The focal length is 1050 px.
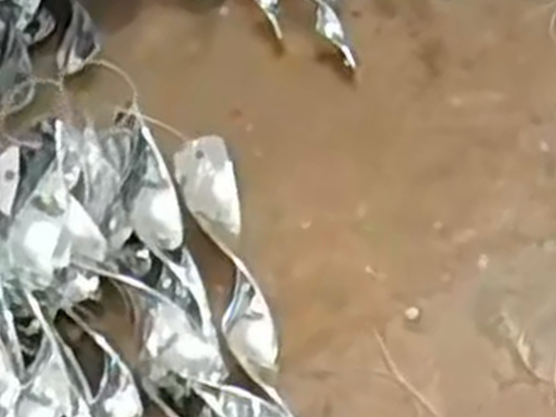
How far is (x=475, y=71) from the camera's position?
0.509m

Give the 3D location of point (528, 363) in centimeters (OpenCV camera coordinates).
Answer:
(10.0, 6.2, 41.3)

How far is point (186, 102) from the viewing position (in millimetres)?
520

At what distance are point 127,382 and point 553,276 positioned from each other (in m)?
0.177

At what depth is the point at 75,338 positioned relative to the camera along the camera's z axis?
443 millimetres

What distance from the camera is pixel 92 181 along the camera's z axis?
508mm

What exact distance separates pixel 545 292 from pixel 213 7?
0.247m

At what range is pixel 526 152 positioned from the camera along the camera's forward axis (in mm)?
480

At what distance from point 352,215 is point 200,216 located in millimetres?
67

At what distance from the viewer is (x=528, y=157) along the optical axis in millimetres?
479

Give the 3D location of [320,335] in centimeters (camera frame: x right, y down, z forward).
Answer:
(1.8, 5.3, 44.5)

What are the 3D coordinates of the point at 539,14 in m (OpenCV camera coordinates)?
(0.134, -0.100, 0.525)

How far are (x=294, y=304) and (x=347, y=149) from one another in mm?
83

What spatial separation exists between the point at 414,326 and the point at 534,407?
0.061m

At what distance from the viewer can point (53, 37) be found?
57.3 cm

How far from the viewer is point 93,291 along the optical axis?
17.52 inches

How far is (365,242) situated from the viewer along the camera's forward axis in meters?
0.465

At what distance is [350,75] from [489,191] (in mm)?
99
